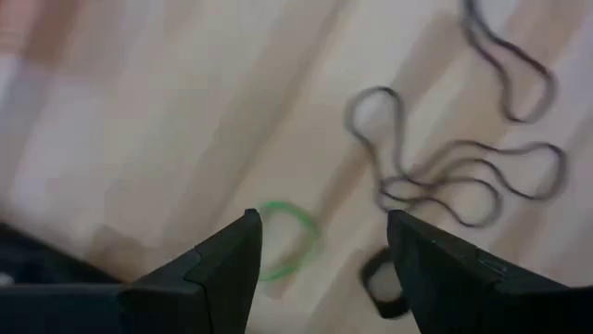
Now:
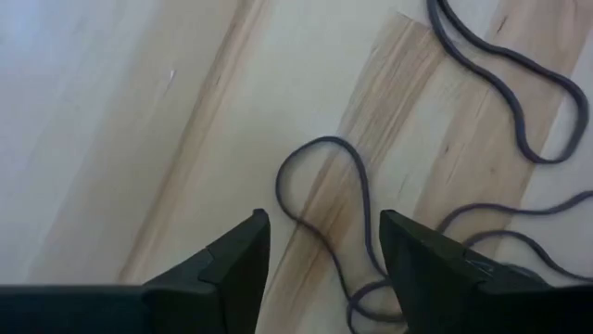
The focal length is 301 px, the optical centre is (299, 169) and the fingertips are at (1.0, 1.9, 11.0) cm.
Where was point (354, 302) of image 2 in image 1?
[382, 188]
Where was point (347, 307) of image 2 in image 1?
[376, 191]
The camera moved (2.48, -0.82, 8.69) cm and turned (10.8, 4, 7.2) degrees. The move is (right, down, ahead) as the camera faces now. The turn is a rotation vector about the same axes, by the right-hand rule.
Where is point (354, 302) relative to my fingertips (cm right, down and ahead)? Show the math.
Match in image 1: (382, 188)
Lens distortion: small
Corrected for the turn = (382, 188) rotated by (-10.8, -4, -7.2) degrees = (367, 236)
Shift in y = 236 − 302 = -66 px
Pixels from centre = 236 − 169 = 67 px
Depth = (focal length × move down − pixels from centre × move ahead) / shift = (301 × (-0.82) − 67 × 8.69) / (-66) = (-246.82 − 582.23) / (-66) = -829.05 / (-66) = 12.6 cm
Right of the camera = (x − centre x) × depth / focal length = (354 − 299) × 12.6 / 301 = 2.3 cm
Down from the camera = (y − centre y) × depth / focal length = (302 − 169) × 12.6 / 301 = 5.6 cm
From the fingertips = (right, down, depth) − fingertips = (2.3, 5.6, 12.6) − (1.0, 1.9, 11.0) = (1.3, 3.7, 1.6) cm
Would the fingertips close on that exact spot? no
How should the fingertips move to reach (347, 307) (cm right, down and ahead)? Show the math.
Match in image 1: (376, 191)
Lens distortion: small
Corrected for the turn = (376, 191) rotated by (-10.8, -4, -7.2) degrees = (362, 240)
Shift in y = 240 − 307 = -67 px
Pixels from centre = 240 − 169 = 71 px
Depth = (focal length × move down − pixels from centre × move ahead) / shift = (301 × (-0.82) − 71 × 8.69) / (-67) = (-246.82 − 616.99) / (-67) = -863.81 / (-67) = 12.9 cm
Right of the camera = (x − centre x) × depth / focal length = (347 − 299) × 12.9 / 301 = 2.1 cm
Down from the camera = (y − centre y) × depth / focal length = (307 − 169) × 12.9 / 301 = 5.9 cm
From the fingertips = (right, down, depth) − fingertips = (2.1, 5.9, 12.9) − (1.0, 1.9, 11.0) = (1.1, 4.0, 1.9) cm
Would the fingertips close on that exact spot? no
